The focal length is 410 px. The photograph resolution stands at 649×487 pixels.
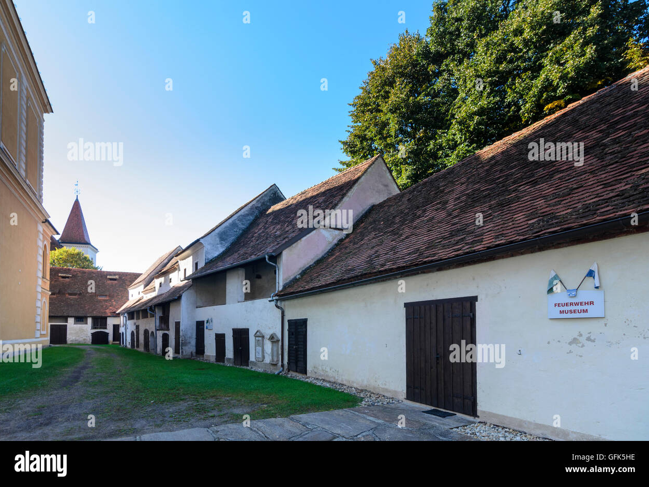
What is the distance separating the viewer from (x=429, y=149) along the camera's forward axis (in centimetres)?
2312

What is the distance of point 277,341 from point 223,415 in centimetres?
820

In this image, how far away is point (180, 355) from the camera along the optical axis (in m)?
24.5

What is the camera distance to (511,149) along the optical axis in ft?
39.1

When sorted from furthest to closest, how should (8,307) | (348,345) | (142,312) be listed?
(142,312) > (8,307) > (348,345)

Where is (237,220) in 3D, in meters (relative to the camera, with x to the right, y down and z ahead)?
(-5.31, -1.42, 25.08)

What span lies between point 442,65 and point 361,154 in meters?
7.34

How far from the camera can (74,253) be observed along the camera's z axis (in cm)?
6253

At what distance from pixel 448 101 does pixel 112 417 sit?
22.6 meters

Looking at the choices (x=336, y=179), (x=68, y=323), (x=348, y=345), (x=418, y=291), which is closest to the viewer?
(x=418, y=291)

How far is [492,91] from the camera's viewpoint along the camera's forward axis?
20290mm

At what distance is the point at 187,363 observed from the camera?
20.7 metres

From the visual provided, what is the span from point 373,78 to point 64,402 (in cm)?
2539

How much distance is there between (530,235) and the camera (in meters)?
6.98

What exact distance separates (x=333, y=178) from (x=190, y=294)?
11.3 metres

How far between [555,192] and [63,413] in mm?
10305

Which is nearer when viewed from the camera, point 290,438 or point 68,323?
point 290,438

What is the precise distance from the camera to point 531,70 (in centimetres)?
1943

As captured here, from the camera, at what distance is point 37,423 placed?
279 inches

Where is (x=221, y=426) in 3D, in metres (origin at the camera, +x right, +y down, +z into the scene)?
(-1.75, 3.09, 6.98)

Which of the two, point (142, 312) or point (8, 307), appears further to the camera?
point (142, 312)

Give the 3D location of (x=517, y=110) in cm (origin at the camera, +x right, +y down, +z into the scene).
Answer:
(923, -634, 1966)

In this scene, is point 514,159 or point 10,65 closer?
point 514,159
